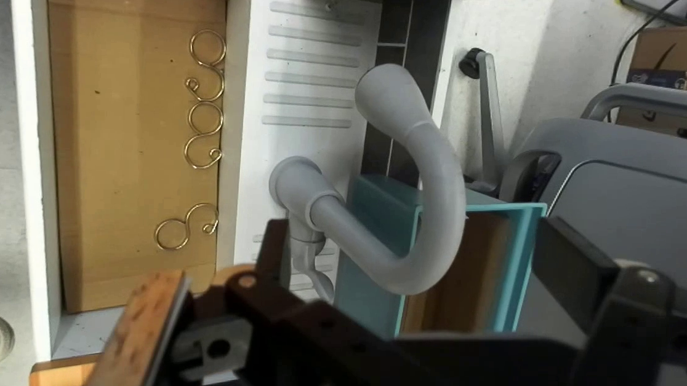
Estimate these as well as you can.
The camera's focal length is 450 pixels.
(1) Find the depth of the spot at pixel (18, 245). Answer in millimeters.
Solution: 767 mm
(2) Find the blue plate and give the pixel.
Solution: not in view
(3) From where this photo was taken, how far away is the spot at pixel (55, 335) (millimeters)?
Solution: 436 mm
(4) Find a brown-bottomed basin. Give the pixel, then the depth in millimeters.
Solution: (126, 148), 460 mm
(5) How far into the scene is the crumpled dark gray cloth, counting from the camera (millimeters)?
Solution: crumpled dark gray cloth not found
